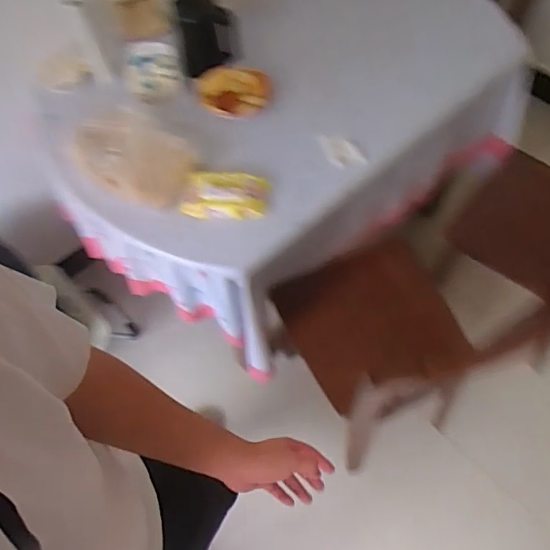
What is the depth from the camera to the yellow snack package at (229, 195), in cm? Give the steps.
Opposite edges: (184, 196), (268, 197)
True span parallel to the image plane ≈ 18.4 cm
Apparent span = √((268 - 184)² + (197 - 196)²) = 84 px
Focal length ≈ 480 px
Depth = focal length · true span / apparent span = 480 · 18.4 / 84 = 105.1 cm
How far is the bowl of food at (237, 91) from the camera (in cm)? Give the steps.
Opposite edges: (194, 89), (272, 89)
True span parallel to the image plane ≈ 18.8 cm
Apparent span = 272 - 194 = 78 px
Depth = focal length · true span / apparent span = 480 · 18.8 / 78 = 115.7 cm
